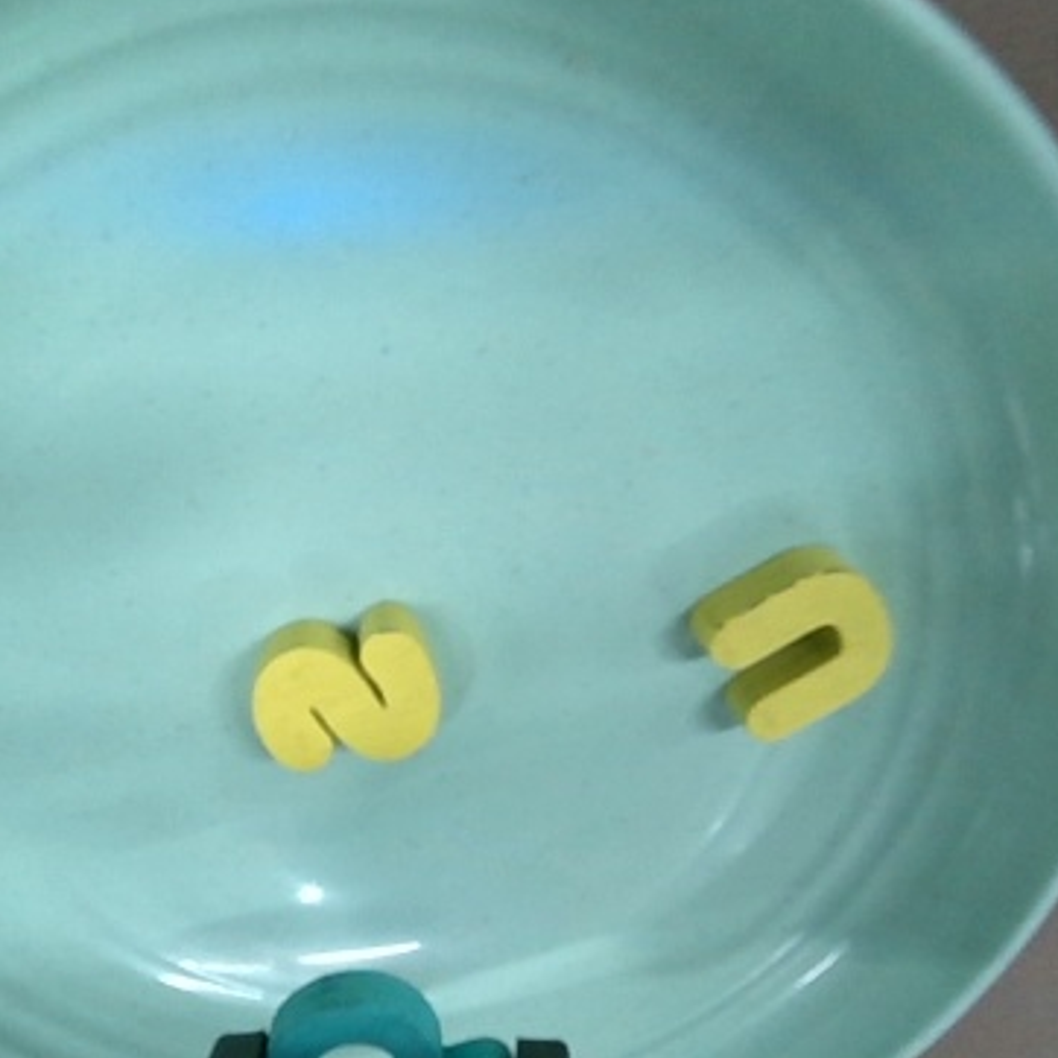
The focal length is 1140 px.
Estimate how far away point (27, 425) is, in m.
0.133
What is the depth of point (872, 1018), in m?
0.180
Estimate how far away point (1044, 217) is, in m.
0.115
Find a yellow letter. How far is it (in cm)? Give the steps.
Location: (325, 691)
Endpoints: (252, 711), (434, 671)
Span in pixels = √((434 − 252)² + (711 − 671)²) = 186 px
Real span ≈ 2.5 cm
Distance = focal length × real span / span in pixels = 1140 × 2.5 / 186 = 15.3 cm
